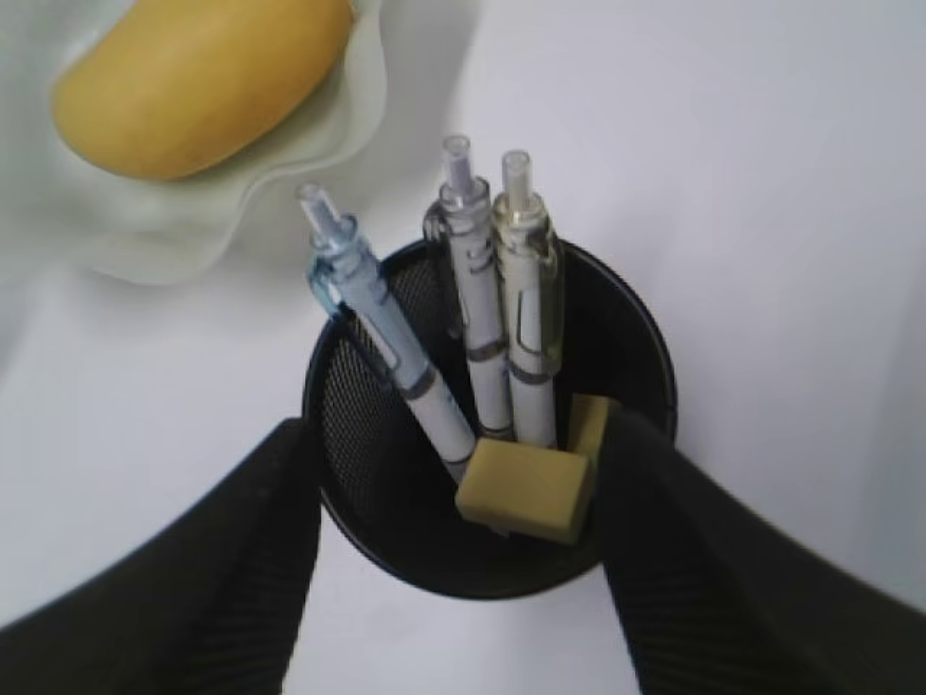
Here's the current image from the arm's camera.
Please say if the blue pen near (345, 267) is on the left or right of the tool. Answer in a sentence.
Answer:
The lateral correction needed for the blue pen near (345, 267) is to the left.
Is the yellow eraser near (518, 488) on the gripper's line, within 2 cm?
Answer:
no
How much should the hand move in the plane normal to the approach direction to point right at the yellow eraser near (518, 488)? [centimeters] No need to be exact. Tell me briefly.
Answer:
Move 1 cm right and 3 cm down.
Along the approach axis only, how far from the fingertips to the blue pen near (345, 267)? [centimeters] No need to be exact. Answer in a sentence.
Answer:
In the pointing direction, the distance still to close between the jaws and the blue pen near (345, 267) is 3 cm.
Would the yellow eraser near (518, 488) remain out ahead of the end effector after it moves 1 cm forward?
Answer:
yes
